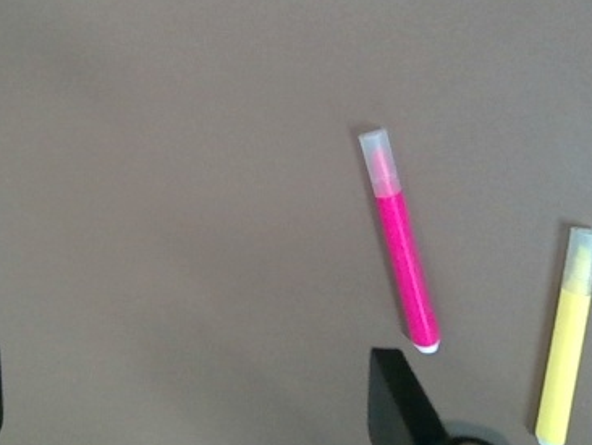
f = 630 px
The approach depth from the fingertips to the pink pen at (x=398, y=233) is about 18.6 cm.
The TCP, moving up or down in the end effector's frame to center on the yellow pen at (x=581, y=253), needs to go 2.7 cm down.
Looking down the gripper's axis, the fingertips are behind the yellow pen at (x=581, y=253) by 17.7 cm.
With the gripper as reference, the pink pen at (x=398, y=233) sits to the right.
